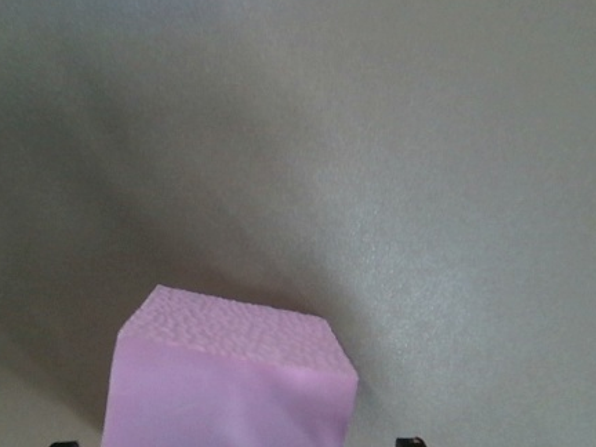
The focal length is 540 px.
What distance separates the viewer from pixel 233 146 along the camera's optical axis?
0.179 m

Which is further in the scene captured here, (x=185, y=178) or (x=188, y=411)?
(x=185, y=178)

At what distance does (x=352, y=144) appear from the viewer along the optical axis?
182 millimetres

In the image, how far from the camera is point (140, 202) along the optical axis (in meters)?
0.178

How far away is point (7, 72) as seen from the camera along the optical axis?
0.558ft

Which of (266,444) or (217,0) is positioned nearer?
(266,444)

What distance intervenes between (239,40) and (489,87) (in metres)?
0.085

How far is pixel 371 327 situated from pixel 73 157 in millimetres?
117

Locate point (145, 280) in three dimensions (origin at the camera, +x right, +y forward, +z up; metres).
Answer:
(-0.052, 0.180, -0.020)

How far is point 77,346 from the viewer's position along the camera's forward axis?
180 mm

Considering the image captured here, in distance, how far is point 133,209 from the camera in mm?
178

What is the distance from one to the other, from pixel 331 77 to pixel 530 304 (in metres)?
0.107

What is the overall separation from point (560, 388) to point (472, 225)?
7.1 centimetres

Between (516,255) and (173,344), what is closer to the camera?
(173,344)

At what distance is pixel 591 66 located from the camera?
0.614ft

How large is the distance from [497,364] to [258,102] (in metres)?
0.126

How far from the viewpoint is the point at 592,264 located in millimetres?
194

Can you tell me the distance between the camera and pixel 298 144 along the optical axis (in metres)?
0.180

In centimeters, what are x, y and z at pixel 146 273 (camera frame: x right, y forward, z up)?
(-5.2, 18.0, -1.7)

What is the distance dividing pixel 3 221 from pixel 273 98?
0.099 meters

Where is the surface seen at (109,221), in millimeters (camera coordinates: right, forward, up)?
(-63, 177, 1)
